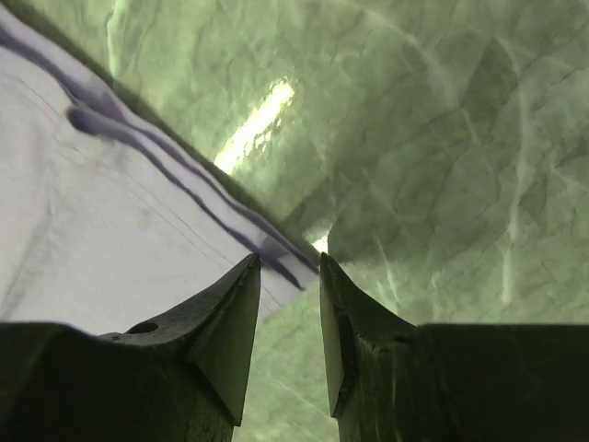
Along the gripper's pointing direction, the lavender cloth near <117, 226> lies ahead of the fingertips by 0.028 m.
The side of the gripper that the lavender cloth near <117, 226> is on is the left.
